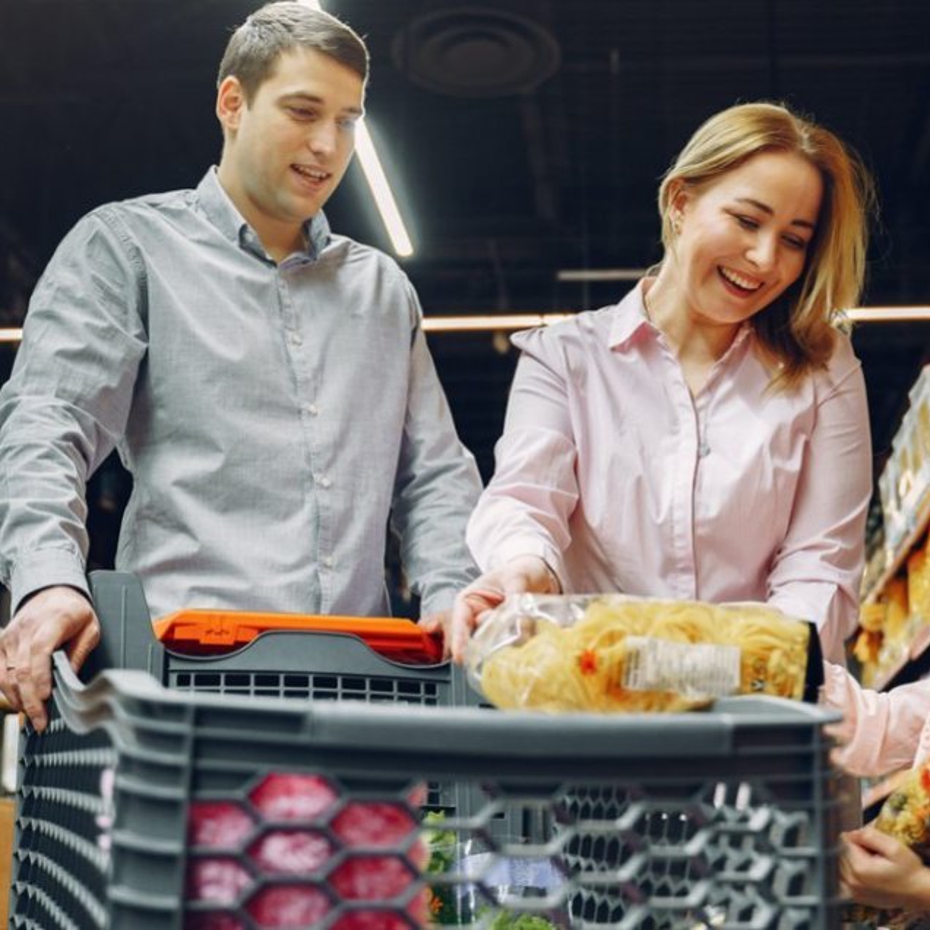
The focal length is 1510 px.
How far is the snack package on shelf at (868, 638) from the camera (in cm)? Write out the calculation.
Opposite edges: (879, 601), (861, 666)
Real span ≈ 27.3 cm
Span in pixels = √((879 − 861)² + (666 − 601)²) = 67 px
Distance = focal length × real span / span in pixels = 1510 × 27.3 / 67 = 615.3 cm
